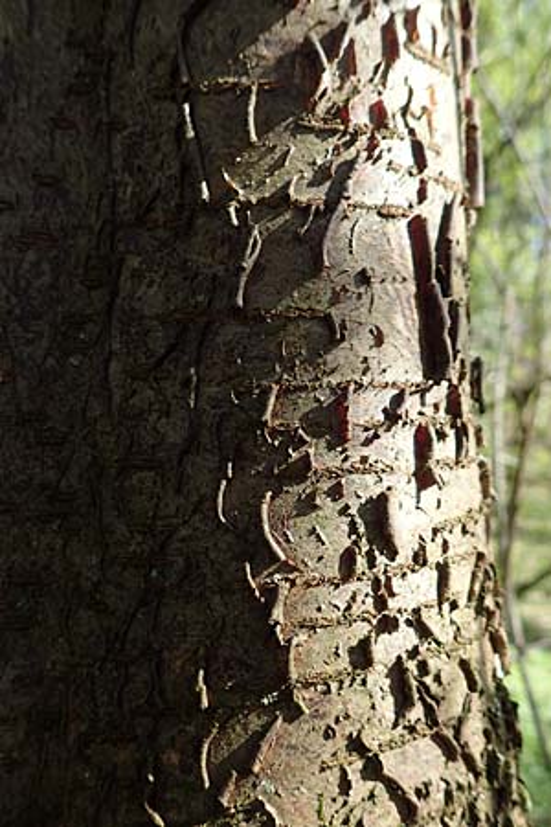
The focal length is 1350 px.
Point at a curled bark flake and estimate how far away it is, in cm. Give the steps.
Pixel: (430, 305)
Opposite edges: (416, 215), (439, 379)
Apparent size = √((439 - 416)² + (379 - 215)²) = 166 px
True size ≈ 6.8 cm
Depth = focal length · true size / apparent size = 1350 · 6.8 / 166 = 55.3 cm
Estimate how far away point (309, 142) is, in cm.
52.9
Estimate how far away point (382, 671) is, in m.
0.54
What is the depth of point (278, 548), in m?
0.53
